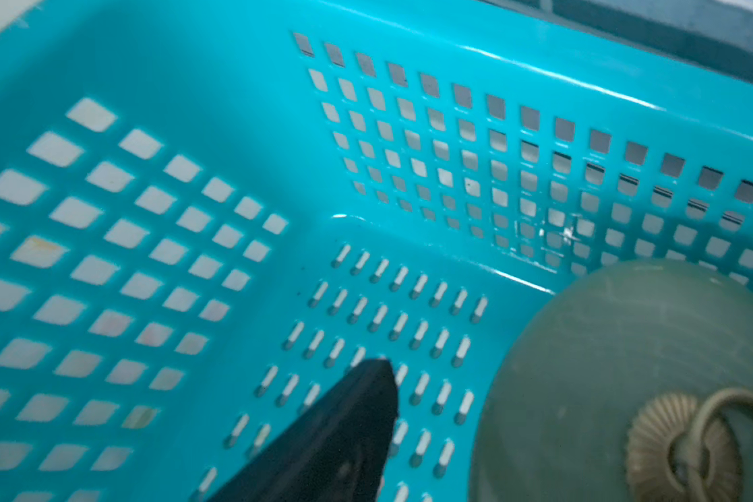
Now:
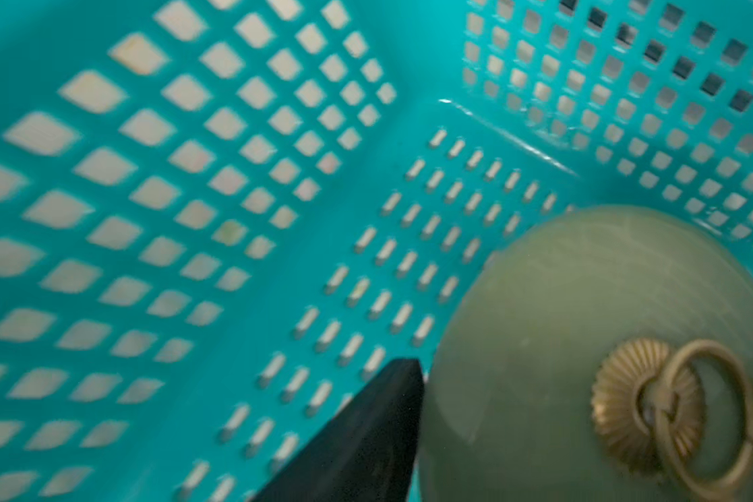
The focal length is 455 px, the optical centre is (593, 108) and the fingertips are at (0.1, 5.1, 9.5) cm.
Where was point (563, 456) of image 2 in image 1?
out of view
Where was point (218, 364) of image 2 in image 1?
out of view
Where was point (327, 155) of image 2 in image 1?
[209, 303]
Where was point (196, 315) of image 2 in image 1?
out of view
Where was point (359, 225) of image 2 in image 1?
[261, 365]
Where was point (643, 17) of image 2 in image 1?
[471, 109]
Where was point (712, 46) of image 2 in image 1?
[543, 126]
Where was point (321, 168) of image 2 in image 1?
[206, 318]
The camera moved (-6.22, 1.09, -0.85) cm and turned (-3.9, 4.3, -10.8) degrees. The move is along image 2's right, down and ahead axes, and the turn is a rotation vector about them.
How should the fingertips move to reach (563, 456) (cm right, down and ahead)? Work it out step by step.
Match in image 1: out of view, so can't triangulate
Depth by eye ≈ 7.4 cm
Right of the camera ≈ -0.5 cm
Down from the camera ≈ 5.3 cm
Offset = (right, down, depth) - fingertips = (-0.5, 5.3, 7.4) - (0.1, 5.1, 9.5) = (-0.6, 0.2, -2.1) cm
Between the fingers? yes
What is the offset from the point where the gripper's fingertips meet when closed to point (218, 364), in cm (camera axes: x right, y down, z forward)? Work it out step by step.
Match in image 1: out of view, so can't triangulate
Depth by eye ≈ 14.8 cm
Right of the camera ≈ -12.3 cm
Down from the camera ≈ 7.8 cm
Offset = (right, down, depth) - fingertips = (-12.3, 7.8, 14.8) - (0.1, 5.1, 9.5) = (-12.4, 2.7, 5.3) cm
Between the fingers? no
